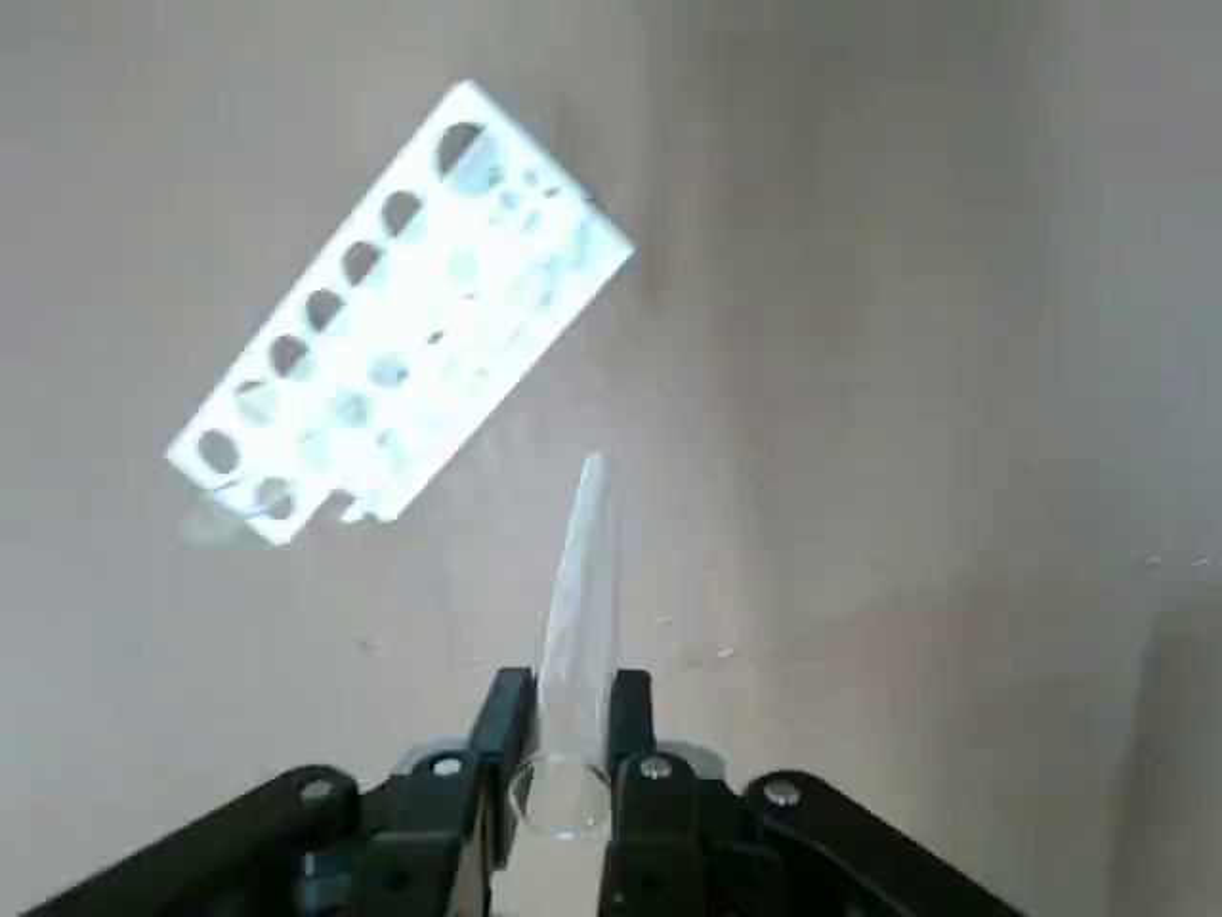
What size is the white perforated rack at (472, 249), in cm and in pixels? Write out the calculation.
Actual span ≈ 22.3 cm
Opposite edges: (237, 515), (551, 160)
Apparent span = √((551 - 237)² + (515 - 160)²) = 474 px
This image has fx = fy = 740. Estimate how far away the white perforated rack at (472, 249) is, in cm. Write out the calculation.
Distance = focal length × actual span / apparent span = 740 × 22.3 / 474 = 34.8 cm
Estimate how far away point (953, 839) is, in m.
0.520
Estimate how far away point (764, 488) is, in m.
0.450
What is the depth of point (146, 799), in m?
0.528
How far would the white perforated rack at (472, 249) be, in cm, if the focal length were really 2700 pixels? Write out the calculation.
Distance = focal length × actual span / apparent span = 2700 × 22.3 / 474 = 127.0 cm
